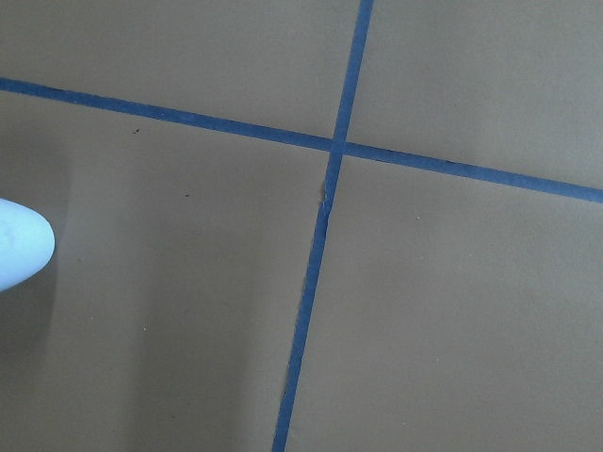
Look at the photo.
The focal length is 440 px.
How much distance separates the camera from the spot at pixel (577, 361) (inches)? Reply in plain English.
In this image, the depth of the spot at pixel (577, 361) is roughly 13.4in.
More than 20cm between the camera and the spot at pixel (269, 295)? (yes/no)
yes
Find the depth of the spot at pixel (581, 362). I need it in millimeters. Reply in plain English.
The estimated depth of the spot at pixel (581, 362) from the camera is 341mm.
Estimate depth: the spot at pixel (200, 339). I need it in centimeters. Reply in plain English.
The distance between the lens and the spot at pixel (200, 339) is 34.7cm.
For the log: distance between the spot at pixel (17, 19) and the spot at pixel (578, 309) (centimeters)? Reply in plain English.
A string stretched from the spot at pixel (17, 19) to the spot at pixel (578, 309) would measure 50.2cm.
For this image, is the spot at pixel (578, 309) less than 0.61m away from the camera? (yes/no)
yes
